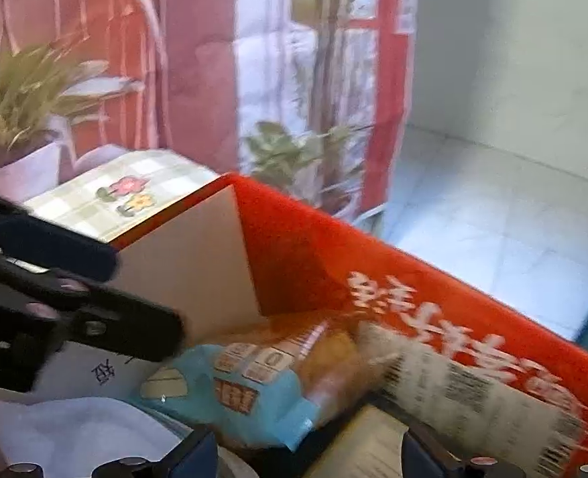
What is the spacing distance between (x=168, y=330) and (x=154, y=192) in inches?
15.19

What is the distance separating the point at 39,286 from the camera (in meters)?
0.118

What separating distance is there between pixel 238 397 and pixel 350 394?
2.36 inches

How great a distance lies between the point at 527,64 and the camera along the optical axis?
1596mm

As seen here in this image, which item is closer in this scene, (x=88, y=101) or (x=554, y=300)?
(x=88, y=101)

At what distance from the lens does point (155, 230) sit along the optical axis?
0.843ft

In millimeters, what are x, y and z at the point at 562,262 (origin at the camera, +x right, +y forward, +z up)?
(757, 1278, -44)

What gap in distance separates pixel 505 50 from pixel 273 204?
1.689 meters

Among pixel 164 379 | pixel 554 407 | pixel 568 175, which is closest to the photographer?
pixel 554 407

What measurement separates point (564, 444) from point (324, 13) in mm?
675

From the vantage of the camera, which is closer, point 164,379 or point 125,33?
point 164,379

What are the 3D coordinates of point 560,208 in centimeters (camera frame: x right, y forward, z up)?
(88.1, 150.3, 13.0)

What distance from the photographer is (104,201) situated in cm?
50.3

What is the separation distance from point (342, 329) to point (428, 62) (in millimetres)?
1791

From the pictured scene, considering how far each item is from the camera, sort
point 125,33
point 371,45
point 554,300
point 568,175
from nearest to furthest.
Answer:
point 125,33, point 371,45, point 554,300, point 568,175

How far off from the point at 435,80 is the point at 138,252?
1806mm

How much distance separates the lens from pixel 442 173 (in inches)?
64.60

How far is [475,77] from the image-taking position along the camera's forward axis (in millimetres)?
1734

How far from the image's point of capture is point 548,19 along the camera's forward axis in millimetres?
1467

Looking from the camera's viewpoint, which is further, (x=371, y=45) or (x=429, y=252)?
(x=429, y=252)

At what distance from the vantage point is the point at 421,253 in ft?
4.245

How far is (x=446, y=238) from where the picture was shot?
1346 mm

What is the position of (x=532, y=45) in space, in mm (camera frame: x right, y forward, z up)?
(827, 1554, 721)
